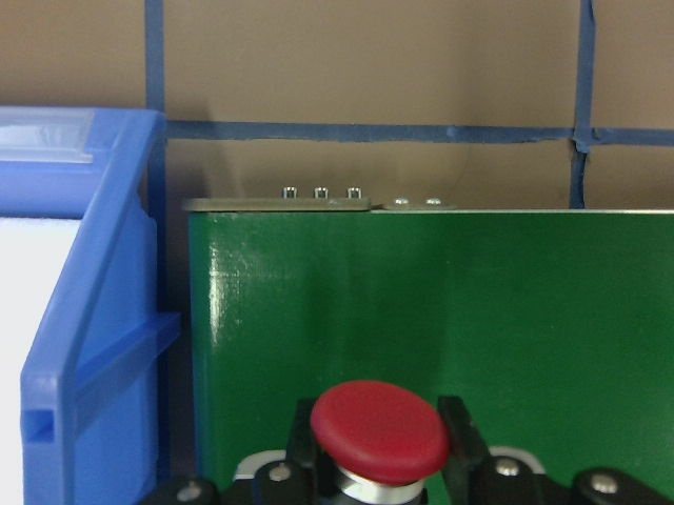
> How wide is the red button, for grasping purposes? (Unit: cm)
Approx. 3.8 centimetres.
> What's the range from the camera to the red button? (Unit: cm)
Approx. 12.9 centimetres.
